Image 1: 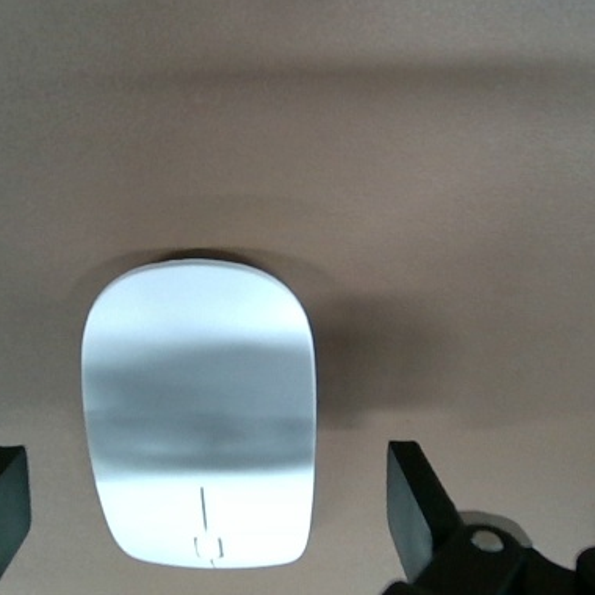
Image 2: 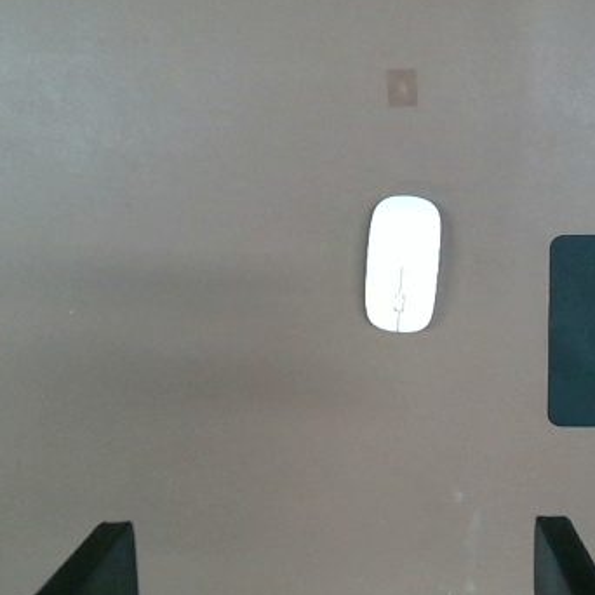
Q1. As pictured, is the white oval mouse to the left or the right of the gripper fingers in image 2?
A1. right

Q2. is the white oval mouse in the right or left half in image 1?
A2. left

